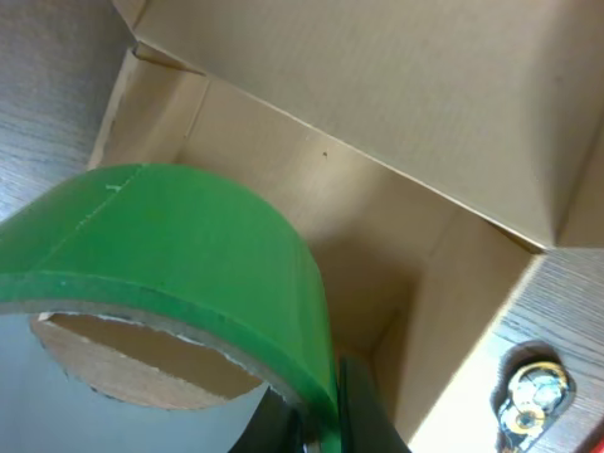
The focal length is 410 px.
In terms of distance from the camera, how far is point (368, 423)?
0.204 ft

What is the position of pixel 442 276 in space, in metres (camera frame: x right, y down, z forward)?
(0.087, 0.031, 0.249)

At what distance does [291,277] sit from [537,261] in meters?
0.131

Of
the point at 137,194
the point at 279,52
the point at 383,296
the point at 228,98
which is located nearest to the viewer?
the point at 137,194

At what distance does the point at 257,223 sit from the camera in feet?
0.324

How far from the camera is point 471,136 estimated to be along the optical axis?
168 mm

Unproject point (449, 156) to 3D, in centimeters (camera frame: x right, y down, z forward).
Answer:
(6.2, -2.9, 16.7)

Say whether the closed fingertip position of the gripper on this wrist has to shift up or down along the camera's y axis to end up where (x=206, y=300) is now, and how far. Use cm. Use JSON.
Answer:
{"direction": "up", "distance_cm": 2.2}

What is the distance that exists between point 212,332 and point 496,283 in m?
0.163

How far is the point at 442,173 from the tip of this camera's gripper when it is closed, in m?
0.106

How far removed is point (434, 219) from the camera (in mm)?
272

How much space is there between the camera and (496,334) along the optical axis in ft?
0.963

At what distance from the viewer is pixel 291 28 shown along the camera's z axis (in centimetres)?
16.3

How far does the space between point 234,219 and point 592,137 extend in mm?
168

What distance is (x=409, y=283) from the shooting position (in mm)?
286

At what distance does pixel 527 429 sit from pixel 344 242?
8.15 inches

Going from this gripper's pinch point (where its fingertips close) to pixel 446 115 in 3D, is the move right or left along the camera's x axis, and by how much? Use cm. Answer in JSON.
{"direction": "right", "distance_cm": 5.5}

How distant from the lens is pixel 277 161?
26.7cm

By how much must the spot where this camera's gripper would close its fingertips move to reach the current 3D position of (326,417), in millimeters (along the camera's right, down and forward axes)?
(0, 0, -21)

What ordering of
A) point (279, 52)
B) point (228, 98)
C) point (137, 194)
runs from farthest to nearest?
point (228, 98), point (279, 52), point (137, 194)

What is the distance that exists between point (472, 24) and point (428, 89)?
0.120ft

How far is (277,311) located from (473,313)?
15.2 centimetres

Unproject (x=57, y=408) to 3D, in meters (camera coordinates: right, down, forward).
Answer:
(-0.070, 0.052, 0.120)

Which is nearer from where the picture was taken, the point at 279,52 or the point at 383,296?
the point at 279,52

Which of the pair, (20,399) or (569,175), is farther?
(569,175)

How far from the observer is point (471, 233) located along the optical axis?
23.6cm

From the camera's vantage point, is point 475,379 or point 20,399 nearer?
point 20,399
